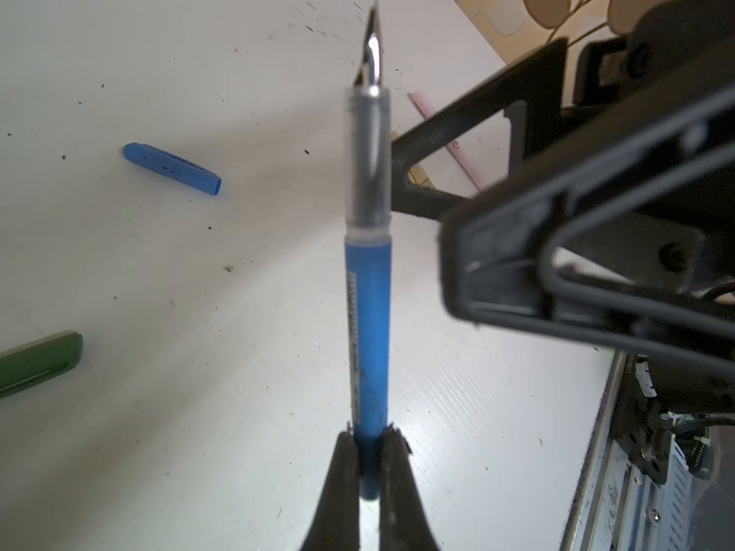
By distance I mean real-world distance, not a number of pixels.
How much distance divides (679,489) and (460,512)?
0.281 metres

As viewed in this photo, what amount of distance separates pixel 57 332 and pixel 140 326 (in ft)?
0.117

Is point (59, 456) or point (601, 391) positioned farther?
point (601, 391)

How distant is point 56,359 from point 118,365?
2.5 centimetres

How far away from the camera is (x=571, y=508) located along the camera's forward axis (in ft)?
0.853

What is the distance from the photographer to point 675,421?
1.097ft

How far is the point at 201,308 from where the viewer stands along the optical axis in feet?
0.646

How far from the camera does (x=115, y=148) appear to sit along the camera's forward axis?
20.9cm

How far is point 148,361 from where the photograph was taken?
0.176 metres

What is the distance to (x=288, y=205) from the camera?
0.814 ft

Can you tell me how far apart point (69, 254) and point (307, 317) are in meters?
0.141

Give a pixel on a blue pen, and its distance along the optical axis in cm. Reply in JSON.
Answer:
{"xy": [368, 334], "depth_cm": 7.7}

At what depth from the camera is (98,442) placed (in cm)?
15.6

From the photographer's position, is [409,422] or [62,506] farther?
[409,422]

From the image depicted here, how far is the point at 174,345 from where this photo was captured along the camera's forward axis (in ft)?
0.604

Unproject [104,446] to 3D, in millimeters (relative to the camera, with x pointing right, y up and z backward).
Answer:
(-133, -81, -157)

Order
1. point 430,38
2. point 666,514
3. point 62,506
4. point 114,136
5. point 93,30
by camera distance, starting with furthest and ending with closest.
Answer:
point 430,38 > point 666,514 > point 93,30 > point 114,136 > point 62,506

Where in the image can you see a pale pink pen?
(464, 164)

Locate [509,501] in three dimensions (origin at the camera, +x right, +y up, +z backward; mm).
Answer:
(111, -165, -239)
